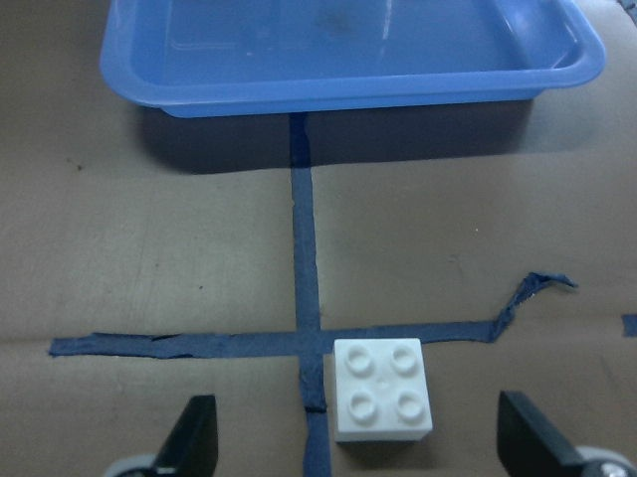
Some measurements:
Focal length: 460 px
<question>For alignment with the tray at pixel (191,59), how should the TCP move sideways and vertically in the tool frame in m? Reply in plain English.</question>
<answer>To aim the arm at the tray, jog it 0.090 meters to the left and 0.155 meters up.</answer>
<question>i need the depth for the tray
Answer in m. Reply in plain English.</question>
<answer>The tray has a depth from the camera of 0.276 meters.</answer>
